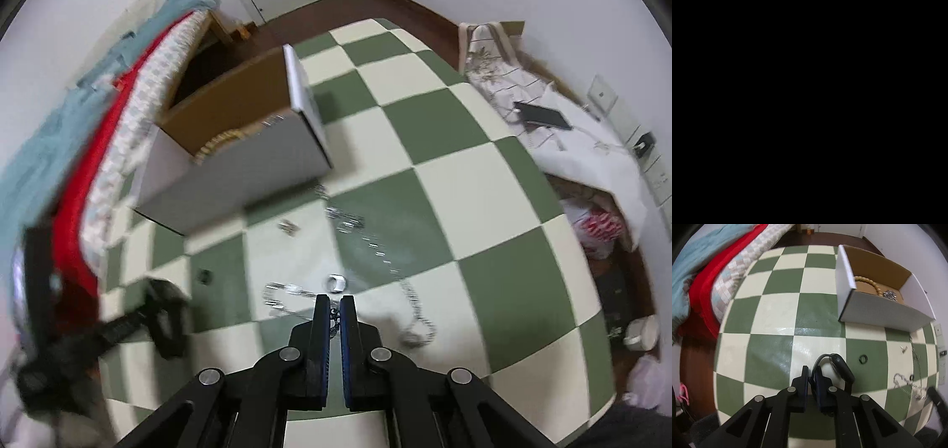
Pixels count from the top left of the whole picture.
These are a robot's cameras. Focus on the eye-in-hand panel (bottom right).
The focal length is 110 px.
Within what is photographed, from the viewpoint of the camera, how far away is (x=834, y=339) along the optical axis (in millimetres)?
149

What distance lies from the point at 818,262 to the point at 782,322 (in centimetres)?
17.5

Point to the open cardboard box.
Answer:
(884, 317)

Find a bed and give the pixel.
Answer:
[729,274]

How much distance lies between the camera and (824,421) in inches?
4.59

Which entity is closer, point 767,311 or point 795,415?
point 795,415

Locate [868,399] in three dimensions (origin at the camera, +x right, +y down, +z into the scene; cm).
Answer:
(4.3, 4.4, 6.2)

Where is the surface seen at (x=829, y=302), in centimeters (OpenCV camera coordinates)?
(3.0, -6.5, 16.7)

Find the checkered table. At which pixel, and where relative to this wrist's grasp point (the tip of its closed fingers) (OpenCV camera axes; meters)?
[775,320], offset (-0.057, -0.067, 0.030)

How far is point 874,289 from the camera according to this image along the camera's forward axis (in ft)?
0.57

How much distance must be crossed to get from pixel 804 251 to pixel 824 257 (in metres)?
0.07

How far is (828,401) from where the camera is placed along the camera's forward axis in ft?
0.23

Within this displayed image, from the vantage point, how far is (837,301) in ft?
0.54

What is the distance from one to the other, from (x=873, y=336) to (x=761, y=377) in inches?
7.18

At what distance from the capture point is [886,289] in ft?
0.58

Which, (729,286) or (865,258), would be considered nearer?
(865,258)

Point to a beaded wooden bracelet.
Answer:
[872, 283]

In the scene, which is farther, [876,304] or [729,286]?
[729,286]

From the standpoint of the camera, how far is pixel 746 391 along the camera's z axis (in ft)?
0.42

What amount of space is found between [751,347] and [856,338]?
161 millimetres

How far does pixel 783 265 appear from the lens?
0.20 m

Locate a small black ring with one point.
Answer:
(863, 358)

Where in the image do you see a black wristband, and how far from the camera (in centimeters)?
[842, 368], 10.0 centimeters
